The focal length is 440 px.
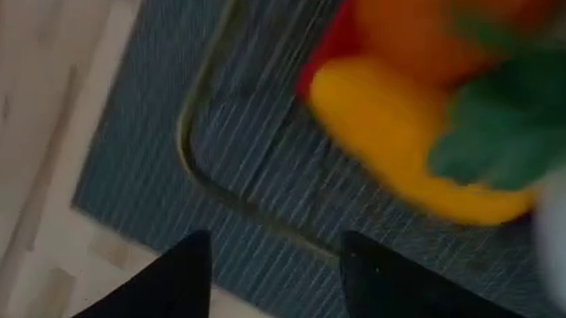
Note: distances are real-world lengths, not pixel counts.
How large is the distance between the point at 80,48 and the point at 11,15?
0.050 m

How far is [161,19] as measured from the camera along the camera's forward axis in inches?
10.18

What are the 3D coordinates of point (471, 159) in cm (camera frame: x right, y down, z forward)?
(6.6, 0.0, 16.2)

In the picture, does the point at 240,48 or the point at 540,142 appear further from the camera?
the point at 240,48

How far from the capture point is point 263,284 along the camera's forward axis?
0.305 meters

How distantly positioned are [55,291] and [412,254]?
271mm

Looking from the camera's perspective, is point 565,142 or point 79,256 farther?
point 79,256

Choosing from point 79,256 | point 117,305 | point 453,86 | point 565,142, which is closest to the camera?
point 117,305

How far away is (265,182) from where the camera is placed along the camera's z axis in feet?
0.926

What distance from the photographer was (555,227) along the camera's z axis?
0.185 metres

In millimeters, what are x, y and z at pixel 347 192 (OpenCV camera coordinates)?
(39, 21, 278)

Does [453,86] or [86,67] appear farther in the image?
[86,67]

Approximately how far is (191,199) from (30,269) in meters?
0.154

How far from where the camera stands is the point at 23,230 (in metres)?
0.316

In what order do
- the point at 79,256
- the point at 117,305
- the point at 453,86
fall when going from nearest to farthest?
the point at 117,305 → the point at 453,86 → the point at 79,256

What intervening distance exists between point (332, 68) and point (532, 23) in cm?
7.2

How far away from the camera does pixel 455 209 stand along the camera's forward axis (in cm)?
20.4

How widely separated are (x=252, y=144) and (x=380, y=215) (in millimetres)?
91

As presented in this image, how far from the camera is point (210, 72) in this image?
0.265 metres

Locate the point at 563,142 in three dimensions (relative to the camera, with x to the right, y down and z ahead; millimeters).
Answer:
(88, -5, 147)

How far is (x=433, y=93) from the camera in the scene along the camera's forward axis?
0.179 meters

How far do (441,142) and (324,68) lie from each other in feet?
0.186

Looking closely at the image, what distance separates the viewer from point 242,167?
28.1 cm
